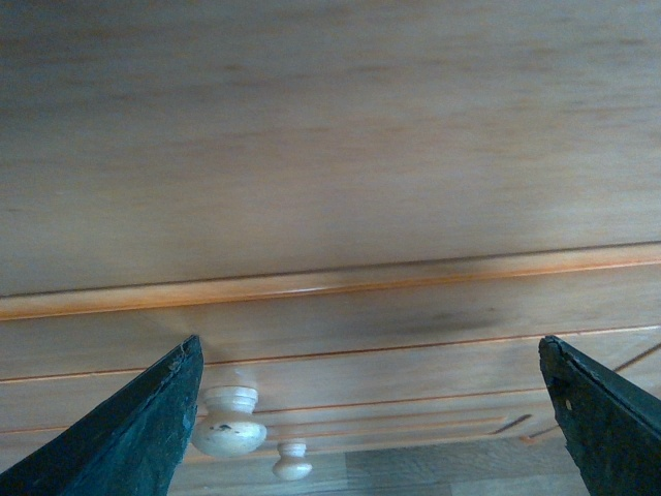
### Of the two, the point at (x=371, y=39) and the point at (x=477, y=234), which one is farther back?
Looks like the point at (x=477, y=234).

